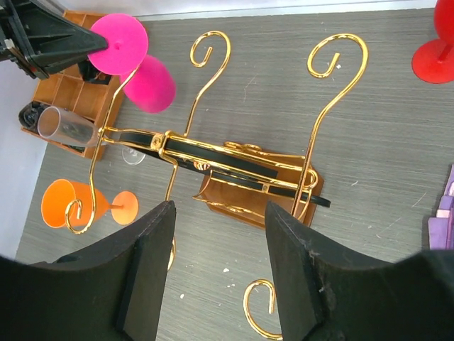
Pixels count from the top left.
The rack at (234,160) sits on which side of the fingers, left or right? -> right
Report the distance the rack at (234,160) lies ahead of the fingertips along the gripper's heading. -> 8.1 cm
